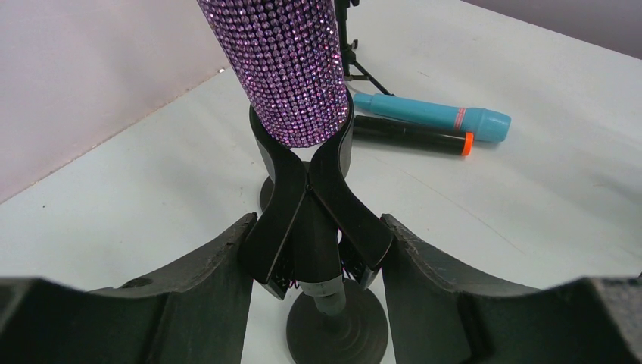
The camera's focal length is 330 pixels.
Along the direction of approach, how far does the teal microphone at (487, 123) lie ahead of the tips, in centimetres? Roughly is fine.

27 cm more.

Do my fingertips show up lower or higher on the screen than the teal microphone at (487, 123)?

In the image, the fingertips appear lower than the teal microphone at (487, 123).

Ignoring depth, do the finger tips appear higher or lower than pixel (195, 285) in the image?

In the image, the finger tips appear higher than pixel (195, 285).

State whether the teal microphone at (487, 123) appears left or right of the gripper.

right

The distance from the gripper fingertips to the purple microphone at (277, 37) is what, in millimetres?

Looks like 83 mm.

